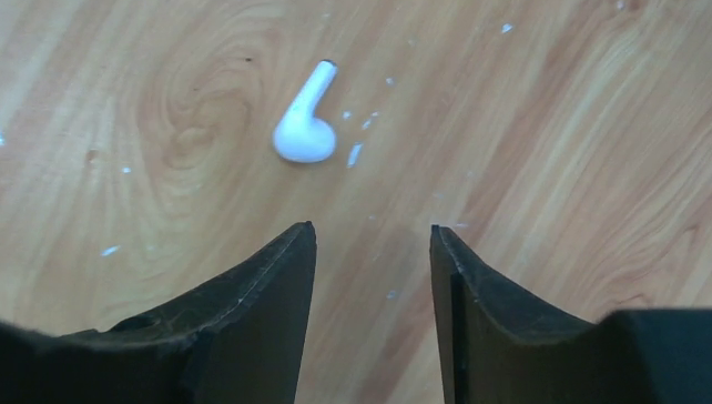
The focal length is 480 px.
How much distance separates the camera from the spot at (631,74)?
7.1in from the camera.

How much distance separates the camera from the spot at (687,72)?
7.4in from the camera.

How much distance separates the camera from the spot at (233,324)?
3.1in from the camera.

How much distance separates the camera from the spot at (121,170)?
5.6in from the camera.

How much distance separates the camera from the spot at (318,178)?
6.2in from the camera.

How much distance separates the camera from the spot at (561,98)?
6.9in from the camera.

